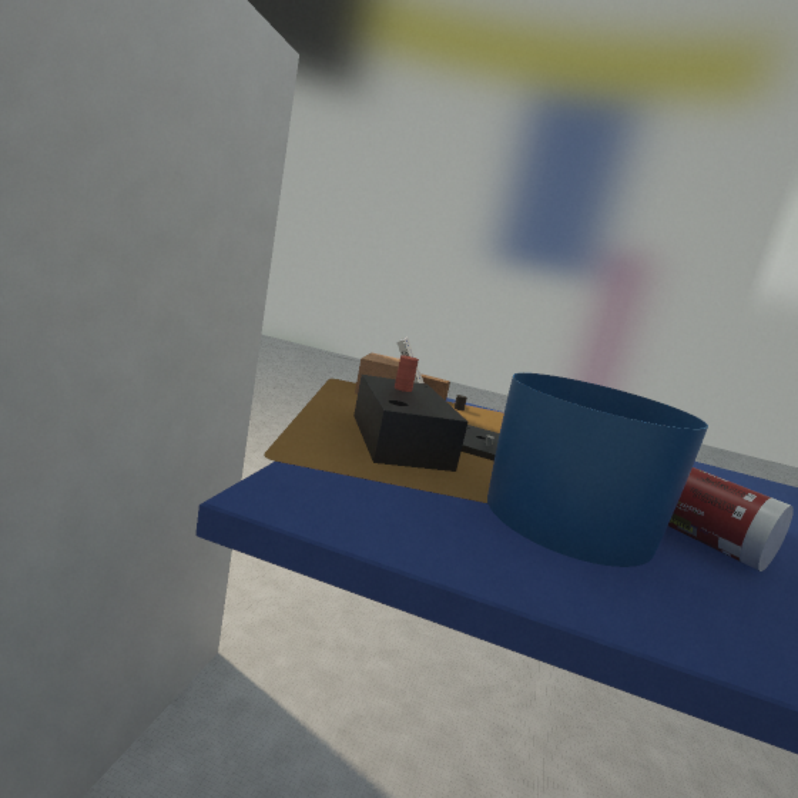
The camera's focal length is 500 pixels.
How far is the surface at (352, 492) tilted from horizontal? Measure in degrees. 0
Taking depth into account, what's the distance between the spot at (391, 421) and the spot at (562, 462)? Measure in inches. 7.2
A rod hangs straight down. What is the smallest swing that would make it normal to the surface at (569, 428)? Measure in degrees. 89
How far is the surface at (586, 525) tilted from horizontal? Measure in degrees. 87
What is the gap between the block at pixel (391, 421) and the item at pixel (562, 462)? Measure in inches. 1.7
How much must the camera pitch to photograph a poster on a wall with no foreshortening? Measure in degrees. 13
